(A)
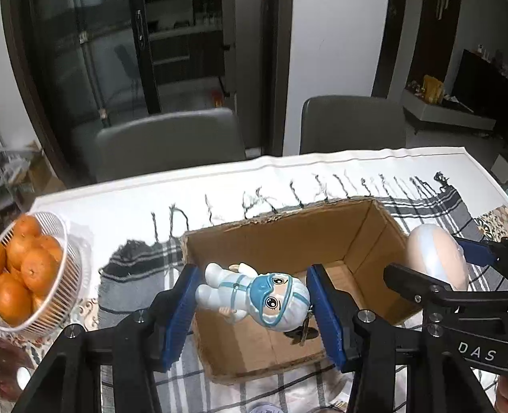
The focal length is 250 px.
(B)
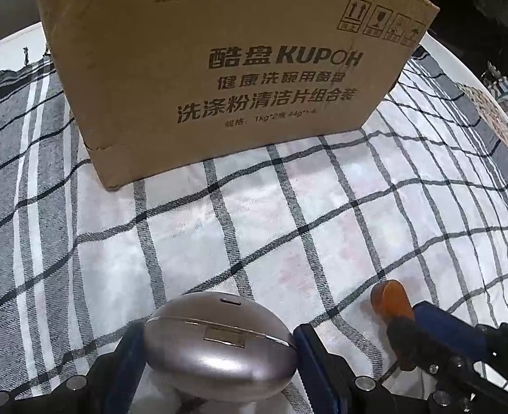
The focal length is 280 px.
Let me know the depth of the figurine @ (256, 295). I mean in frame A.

The figurine @ (256, 295) sits about 10 cm away.

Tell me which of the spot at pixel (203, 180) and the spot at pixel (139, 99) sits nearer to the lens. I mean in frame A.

It looks like the spot at pixel (203, 180) is nearer.

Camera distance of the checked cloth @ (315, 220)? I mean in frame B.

The depth is 20 cm.

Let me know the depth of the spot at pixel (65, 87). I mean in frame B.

10 cm.

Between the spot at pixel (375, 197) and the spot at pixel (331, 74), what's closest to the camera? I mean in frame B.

The spot at pixel (331, 74) is closest.

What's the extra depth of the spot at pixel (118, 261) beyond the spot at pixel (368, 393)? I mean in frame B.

Around 9 cm, I think.

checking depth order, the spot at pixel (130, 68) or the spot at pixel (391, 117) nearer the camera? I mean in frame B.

Closer: the spot at pixel (130, 68)

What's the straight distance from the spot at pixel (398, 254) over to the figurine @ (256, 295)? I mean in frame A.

roughly 23 cm

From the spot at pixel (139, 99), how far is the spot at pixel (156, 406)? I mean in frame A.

Just about 152 cm.

